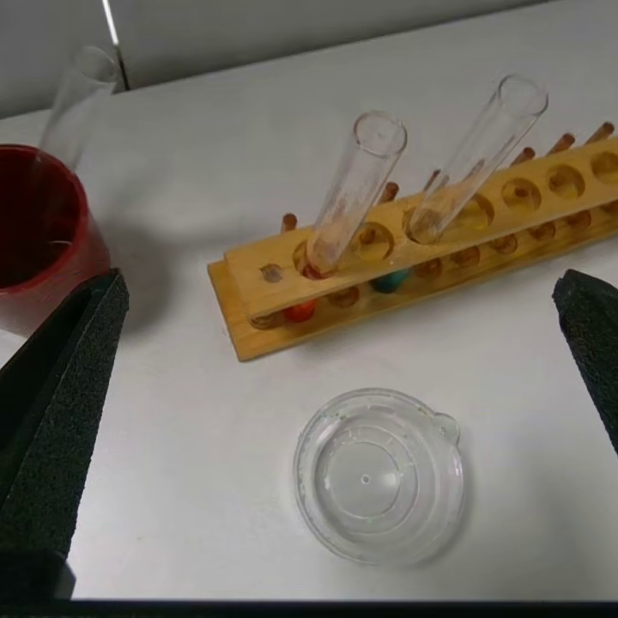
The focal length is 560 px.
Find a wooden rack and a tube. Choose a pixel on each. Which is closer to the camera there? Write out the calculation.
Wooden rack: at (585, 194), depth ≈ 30.0 cm
Tube: at (517, 106), depth ≈ 18.8 cm
Compare the depths: 18.8 < 30.0
Closer: tube
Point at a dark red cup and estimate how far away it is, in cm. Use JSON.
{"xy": [9, 258], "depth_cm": 31.0}
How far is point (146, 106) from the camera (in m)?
0.40
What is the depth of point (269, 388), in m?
0.34
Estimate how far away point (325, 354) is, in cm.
34.9
